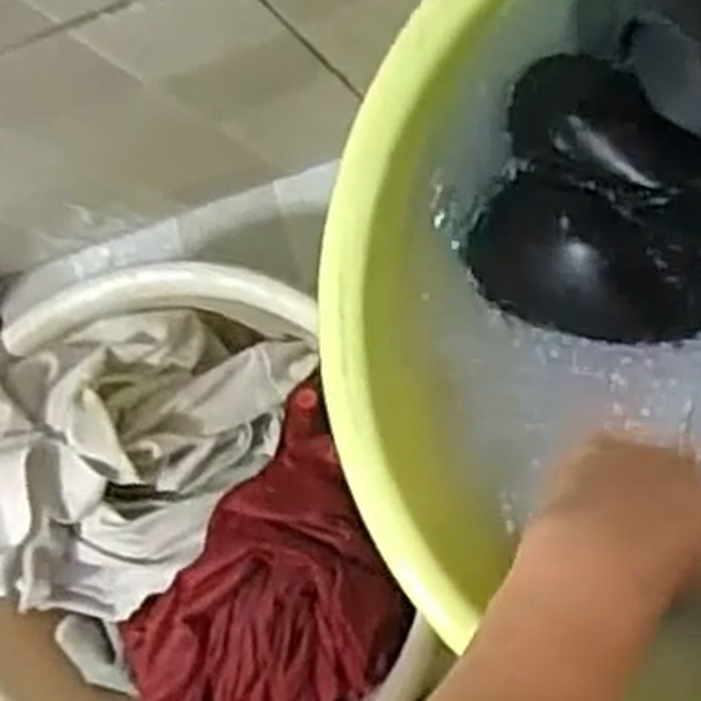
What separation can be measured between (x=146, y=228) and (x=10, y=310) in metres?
0.106

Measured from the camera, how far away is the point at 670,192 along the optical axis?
429mm

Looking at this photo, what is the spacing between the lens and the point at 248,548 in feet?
2.111

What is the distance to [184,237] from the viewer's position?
0.834 meters

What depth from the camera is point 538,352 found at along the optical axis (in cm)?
46.9

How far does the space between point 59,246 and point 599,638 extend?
0.569 metres

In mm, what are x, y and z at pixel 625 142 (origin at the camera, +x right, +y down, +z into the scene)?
(103, -77, 436)

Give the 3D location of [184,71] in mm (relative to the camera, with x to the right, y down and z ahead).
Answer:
(-79, -135, 616)

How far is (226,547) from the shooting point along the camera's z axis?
0.651m

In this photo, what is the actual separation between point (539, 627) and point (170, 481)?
0.375 metres

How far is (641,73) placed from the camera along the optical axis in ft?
1.394

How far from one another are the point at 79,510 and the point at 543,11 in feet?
1.238

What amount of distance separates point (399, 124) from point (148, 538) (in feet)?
1.060

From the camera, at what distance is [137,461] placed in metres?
0.666

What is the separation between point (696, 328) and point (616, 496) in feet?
0.247

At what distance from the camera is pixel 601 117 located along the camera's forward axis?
17.22 inches

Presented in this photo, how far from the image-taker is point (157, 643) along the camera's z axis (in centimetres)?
67.4

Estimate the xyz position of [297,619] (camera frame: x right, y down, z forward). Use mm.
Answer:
(-29, 154, 659)
